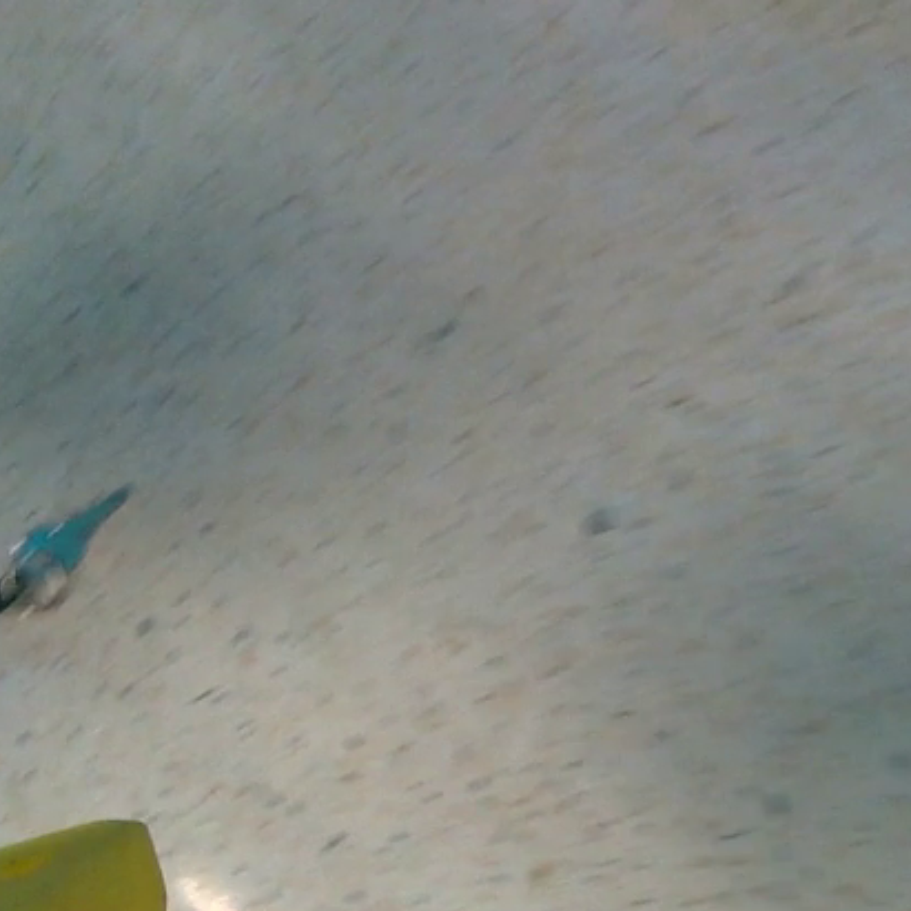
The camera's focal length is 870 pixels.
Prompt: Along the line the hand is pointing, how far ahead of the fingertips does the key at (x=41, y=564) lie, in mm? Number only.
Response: 130

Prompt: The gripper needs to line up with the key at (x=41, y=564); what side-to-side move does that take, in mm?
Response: left 140

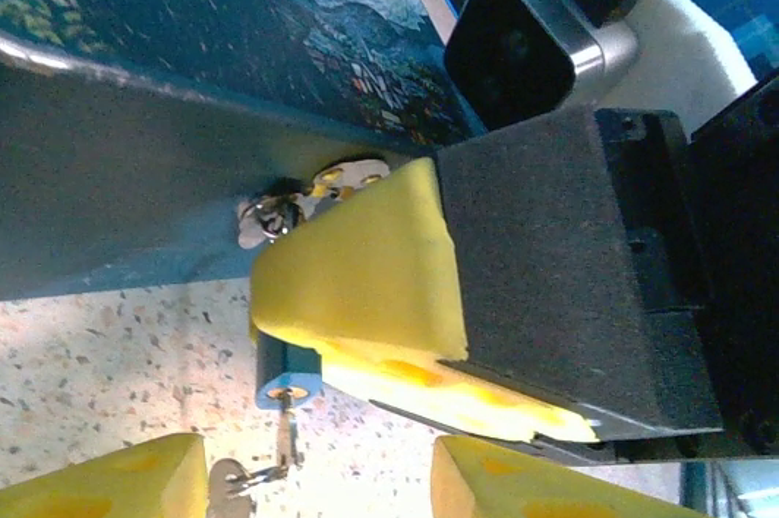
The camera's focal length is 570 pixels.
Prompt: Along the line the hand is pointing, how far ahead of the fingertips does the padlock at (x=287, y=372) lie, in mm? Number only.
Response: 21

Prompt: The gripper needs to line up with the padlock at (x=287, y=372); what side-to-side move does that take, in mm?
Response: left 6

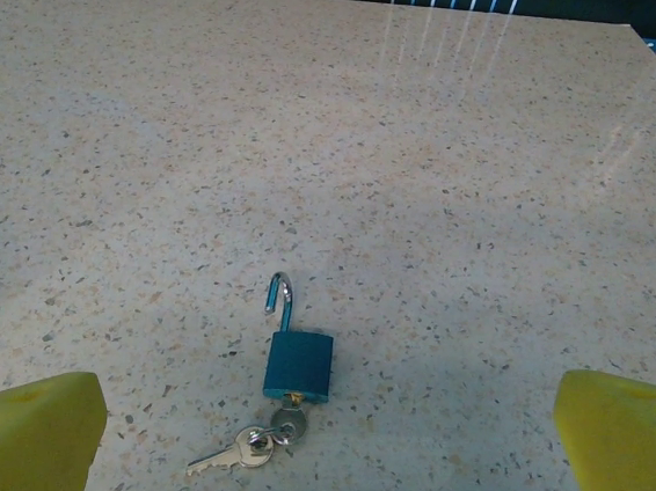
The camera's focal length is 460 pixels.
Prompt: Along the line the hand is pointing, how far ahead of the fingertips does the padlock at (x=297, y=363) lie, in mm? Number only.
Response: 62

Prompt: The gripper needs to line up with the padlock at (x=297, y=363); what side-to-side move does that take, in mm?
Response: left 11

